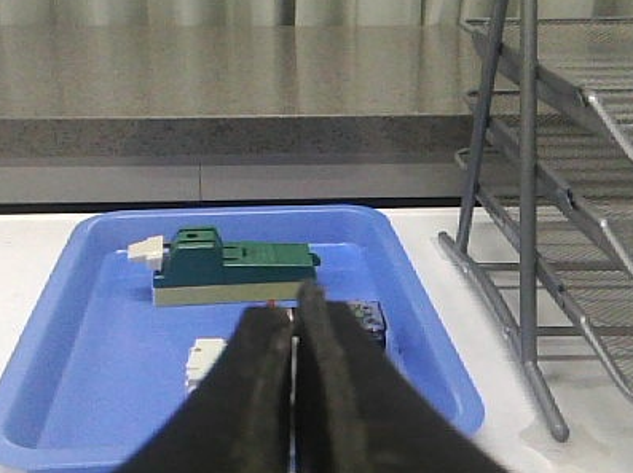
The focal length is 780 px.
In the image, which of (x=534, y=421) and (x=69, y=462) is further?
(x=534, y=421)

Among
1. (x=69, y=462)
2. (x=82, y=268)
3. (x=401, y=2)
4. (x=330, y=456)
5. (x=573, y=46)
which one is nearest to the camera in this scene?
(x=330, y=456)

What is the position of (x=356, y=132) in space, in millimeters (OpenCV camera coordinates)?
(38, -98, 735)

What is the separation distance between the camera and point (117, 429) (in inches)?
17.55

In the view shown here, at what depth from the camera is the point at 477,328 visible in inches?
22.08

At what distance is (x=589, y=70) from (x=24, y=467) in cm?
47.7

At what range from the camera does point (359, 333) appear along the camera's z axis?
0.108 m

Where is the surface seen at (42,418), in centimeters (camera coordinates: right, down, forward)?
(-15.4, 10.1, 44.5)

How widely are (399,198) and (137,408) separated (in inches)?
15.15

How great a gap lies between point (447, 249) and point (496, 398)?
20.4cm

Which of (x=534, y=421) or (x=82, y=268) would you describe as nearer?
(x=534, y=421)

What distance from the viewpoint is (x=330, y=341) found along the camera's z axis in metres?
0.105

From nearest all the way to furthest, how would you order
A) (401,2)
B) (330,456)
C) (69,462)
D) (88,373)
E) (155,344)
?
(330,456) < (69,462) < (88,373) < (155,344) < (401,2)

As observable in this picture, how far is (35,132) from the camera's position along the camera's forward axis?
715 millimetres

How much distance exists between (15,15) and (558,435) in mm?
1109

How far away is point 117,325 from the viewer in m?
0.548

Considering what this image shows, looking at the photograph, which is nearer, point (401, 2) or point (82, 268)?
point (82, 268)

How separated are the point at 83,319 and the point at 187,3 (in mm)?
806

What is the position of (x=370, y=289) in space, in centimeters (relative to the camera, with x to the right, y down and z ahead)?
(4.1, 4.0, 60.5)

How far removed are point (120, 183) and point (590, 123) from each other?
474mm

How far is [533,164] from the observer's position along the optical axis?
466mm

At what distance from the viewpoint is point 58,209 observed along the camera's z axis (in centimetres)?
75.6

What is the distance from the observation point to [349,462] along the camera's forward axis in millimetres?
76
